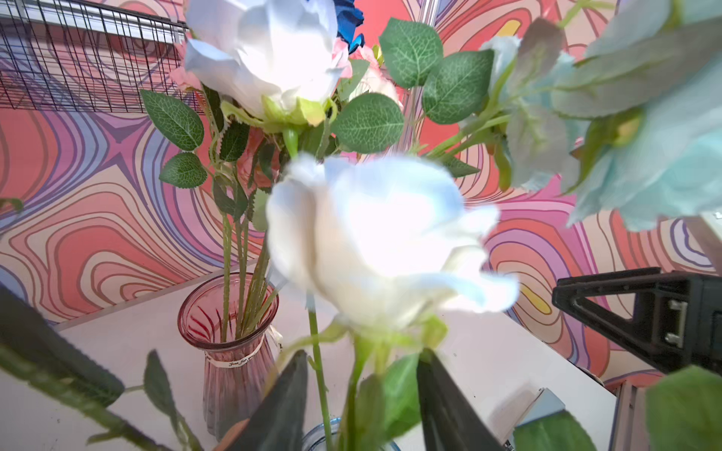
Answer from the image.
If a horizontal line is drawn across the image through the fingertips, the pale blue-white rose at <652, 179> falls above it.
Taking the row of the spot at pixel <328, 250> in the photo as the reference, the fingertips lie below it.
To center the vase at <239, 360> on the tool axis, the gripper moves 13.8 centimeters to the left and 17.1 centimeters down.
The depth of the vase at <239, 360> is 28.4 centimeters.
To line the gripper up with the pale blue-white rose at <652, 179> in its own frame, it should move 8.2 centimeters to the right and 6.6 centimeters up.
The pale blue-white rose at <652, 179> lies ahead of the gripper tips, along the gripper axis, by 0.6 centimeters.
